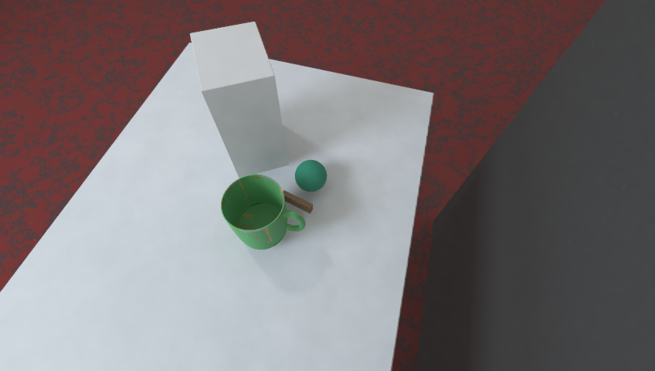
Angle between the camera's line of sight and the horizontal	61 degrees
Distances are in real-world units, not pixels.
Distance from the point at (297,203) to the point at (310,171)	2.4 inches
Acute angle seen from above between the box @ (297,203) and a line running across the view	28 degrees
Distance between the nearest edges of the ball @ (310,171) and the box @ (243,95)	1.2 inches
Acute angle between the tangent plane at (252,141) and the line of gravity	0 degrees
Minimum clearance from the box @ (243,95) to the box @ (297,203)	2.4 inches
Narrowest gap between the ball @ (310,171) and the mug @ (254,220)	1.7 inches
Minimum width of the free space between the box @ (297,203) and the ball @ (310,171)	0.6 inches
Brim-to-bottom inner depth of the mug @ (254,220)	3.5 inches
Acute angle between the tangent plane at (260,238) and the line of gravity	1 degree
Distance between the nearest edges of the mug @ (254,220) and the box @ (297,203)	0.6 inches
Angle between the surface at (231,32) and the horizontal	0 degrees
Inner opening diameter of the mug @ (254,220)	3.5 inches
